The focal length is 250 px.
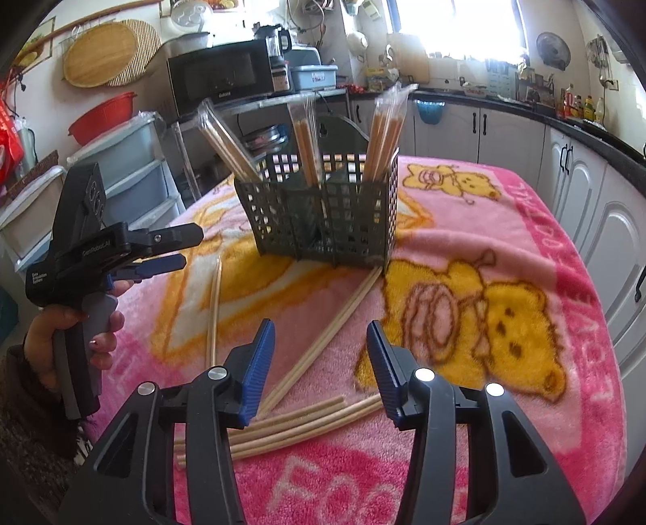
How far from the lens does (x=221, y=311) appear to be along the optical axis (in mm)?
257

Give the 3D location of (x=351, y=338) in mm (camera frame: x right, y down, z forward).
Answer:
(27, 64, 210)

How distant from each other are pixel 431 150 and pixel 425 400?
157.3 centimetres

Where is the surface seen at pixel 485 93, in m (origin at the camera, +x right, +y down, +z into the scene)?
(1.113, -1.157, 1.081)

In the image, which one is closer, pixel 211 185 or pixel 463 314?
pixel 463 314

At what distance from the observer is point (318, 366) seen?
0.194 meters

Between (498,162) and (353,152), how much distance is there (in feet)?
4.467

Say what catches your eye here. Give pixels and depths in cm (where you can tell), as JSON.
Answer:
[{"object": "dark green mesh utensil caddy", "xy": [323, 218]}, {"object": "pink bear blanket", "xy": [484, 250], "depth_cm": 25.2}, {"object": "microwave", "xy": [220, 76], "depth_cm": 65.5}]

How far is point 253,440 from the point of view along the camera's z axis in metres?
0.144

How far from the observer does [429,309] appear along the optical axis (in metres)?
0.219

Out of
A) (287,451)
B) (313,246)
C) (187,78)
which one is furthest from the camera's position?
(187,78)

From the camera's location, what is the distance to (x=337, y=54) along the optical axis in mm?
1365

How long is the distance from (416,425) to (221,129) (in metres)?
0.291

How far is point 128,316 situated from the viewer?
27.2 centimetres

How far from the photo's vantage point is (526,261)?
0.223 metres

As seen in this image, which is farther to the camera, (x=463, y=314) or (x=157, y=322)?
(x=157, y=322)

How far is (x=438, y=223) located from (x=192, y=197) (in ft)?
2.898

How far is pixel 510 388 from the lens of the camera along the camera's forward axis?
138 millimetres
